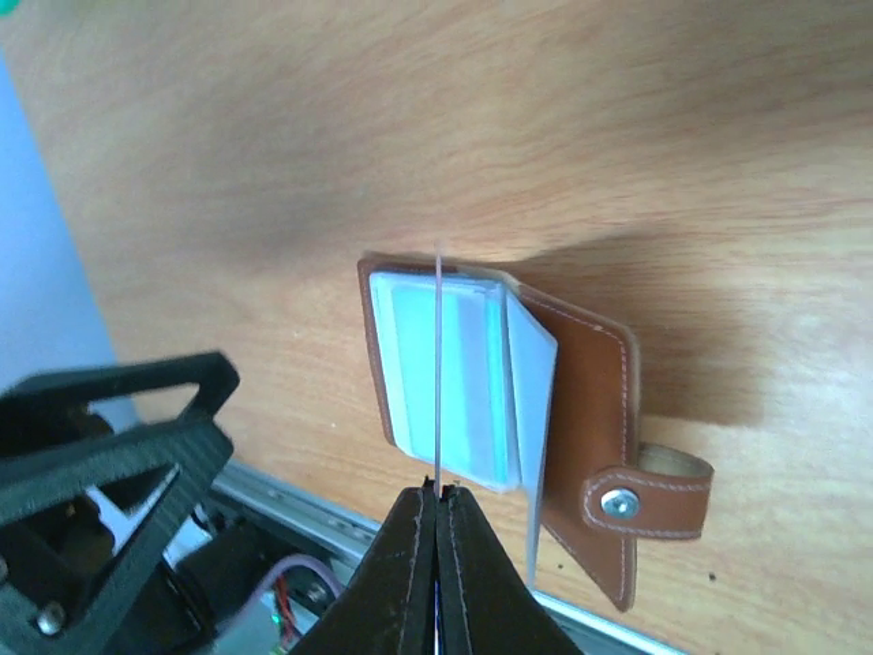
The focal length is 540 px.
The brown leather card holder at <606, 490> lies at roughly 139 mm from the camera.
